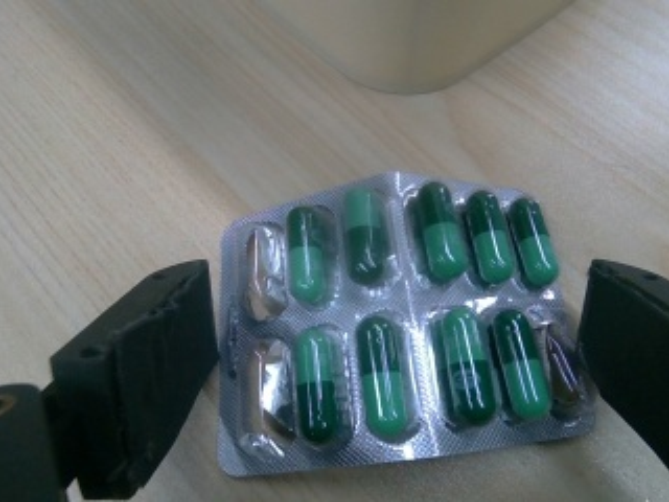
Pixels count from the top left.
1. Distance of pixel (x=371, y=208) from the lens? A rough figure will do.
10 centimeters.
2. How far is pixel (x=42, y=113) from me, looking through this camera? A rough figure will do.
13 centimeters.
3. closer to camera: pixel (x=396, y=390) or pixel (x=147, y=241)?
Pixel (x=396, y=390).
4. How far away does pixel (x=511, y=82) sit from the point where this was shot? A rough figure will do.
13 centimeters.
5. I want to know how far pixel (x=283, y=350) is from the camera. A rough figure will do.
9 centimeters.
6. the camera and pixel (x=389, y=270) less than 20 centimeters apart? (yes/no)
Yes.
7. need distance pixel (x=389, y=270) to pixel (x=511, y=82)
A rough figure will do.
8 centimeters.
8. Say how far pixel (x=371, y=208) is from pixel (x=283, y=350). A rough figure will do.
3 centimeters.
